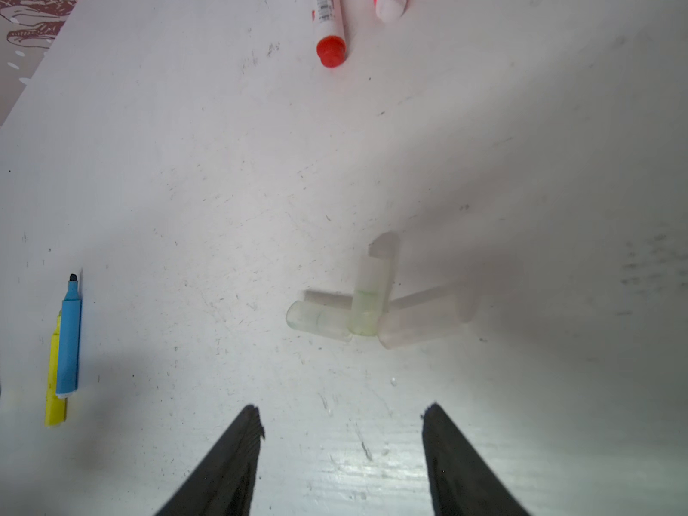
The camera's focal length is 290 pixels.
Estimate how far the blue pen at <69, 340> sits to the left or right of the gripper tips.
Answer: 11.4 inches to the left
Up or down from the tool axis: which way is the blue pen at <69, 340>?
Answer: down
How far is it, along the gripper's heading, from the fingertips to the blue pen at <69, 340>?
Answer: around 7.0 inches
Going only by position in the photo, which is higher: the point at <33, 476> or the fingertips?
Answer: the fingertips
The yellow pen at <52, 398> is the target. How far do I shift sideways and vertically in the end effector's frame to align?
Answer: 12.4 inches to the left / 7.4 inches down
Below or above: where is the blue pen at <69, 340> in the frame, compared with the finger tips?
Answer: above
